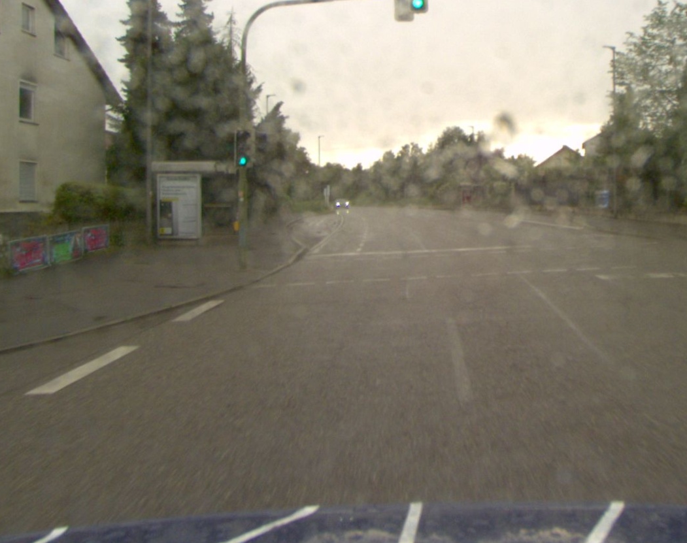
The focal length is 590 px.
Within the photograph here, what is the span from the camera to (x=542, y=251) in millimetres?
14861

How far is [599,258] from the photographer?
1298 cm

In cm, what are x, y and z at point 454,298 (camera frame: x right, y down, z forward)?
(180, 40, 926)

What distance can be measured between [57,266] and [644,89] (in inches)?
1071

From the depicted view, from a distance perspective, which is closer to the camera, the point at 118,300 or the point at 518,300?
the point at 518,300

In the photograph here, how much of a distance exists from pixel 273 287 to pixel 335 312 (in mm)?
3110

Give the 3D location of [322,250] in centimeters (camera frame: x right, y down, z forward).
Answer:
(-52, -74, 1984)

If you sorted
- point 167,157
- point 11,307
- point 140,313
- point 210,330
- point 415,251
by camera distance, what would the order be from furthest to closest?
point 167,157, point 415,251, point 11,307, point 140,313, point 210,330

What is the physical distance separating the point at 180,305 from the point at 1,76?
14673 mm

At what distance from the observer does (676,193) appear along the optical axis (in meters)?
22.6

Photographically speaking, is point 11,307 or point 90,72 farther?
point 90,72

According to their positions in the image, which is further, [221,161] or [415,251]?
[221,161]

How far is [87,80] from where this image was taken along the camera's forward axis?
24856 mm

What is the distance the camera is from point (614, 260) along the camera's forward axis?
1258 cm

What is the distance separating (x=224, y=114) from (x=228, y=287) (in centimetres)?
1431

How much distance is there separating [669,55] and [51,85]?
25.9 meters

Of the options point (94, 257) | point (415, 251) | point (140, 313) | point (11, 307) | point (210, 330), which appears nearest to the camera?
point (210, 330)

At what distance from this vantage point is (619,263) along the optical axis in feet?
39.1

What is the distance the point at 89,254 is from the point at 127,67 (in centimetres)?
1692

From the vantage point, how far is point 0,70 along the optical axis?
2020 centimetres

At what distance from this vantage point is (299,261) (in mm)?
16391

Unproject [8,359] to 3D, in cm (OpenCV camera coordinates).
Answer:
(-379, 96, 762)

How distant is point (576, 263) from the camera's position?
12305mm
